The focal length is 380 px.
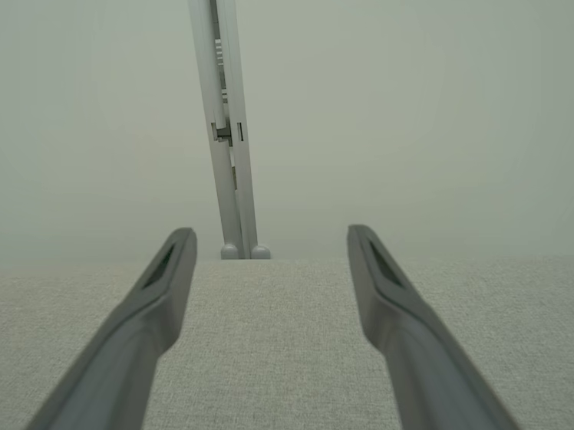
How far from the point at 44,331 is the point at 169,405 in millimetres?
176

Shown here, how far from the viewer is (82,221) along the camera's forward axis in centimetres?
81.9

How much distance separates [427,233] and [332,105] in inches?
12.41

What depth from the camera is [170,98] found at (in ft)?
2.321

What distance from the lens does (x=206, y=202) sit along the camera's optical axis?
2.576ft

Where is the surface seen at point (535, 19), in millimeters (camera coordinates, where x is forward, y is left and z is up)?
(617, -397, 313)

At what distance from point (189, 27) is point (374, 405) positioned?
653mm

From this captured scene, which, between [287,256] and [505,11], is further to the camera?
[287,256]

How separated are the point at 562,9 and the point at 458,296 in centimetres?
53.2

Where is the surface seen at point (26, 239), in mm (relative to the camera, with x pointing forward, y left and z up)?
(847, 617, -59)

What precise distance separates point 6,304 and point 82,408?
0.459 metres

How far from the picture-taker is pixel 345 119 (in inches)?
27.32

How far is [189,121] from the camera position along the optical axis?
2.369ft

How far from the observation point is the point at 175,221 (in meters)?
0.807

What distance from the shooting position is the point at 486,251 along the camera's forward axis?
2.525ft

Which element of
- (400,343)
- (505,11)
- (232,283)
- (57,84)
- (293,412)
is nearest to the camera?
(400,343)

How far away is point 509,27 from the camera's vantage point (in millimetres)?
624

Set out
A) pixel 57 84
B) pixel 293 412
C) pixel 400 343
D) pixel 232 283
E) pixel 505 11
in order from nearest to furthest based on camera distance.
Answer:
1. pixel 400 343
2. pixel 293 412
3. pixel 232 283
4. pixel 505 11
5. pixel 57 84

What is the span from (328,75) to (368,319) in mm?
641

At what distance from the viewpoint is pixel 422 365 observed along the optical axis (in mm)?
71

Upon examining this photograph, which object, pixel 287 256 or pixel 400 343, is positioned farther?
pixel 287 256

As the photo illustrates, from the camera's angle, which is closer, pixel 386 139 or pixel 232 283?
pixel 232 283

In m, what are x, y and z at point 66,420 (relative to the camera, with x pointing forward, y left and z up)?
(0.056, 0.034, -0.032)
